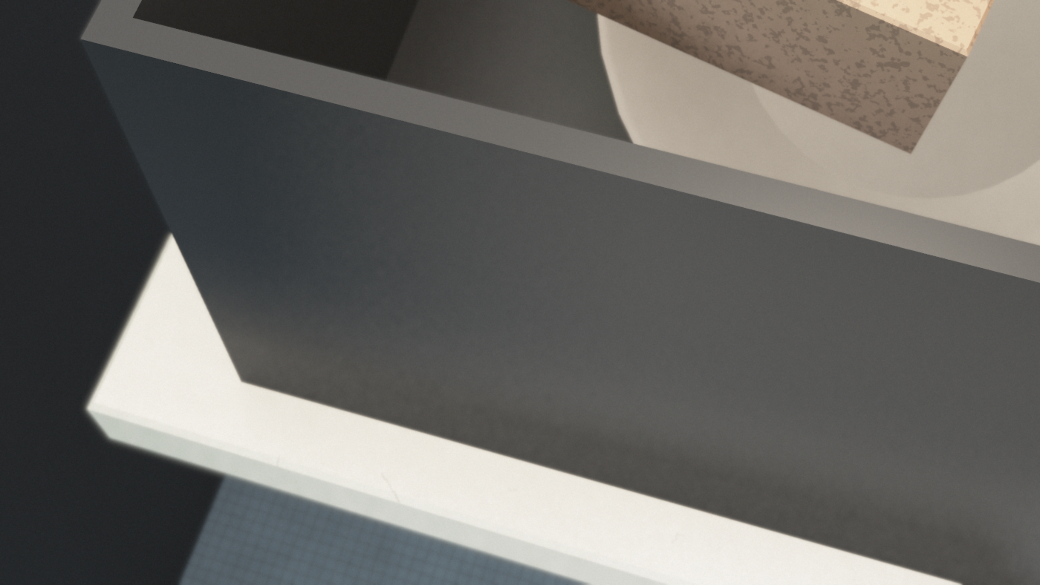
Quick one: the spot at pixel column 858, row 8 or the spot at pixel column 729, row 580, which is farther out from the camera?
the spot at pixel column 729, row 580
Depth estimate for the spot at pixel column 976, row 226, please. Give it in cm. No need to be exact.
37 cm
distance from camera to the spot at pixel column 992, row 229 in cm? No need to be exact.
37 cm
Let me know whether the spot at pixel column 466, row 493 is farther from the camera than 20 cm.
yes
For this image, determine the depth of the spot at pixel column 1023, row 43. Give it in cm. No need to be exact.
38 cm
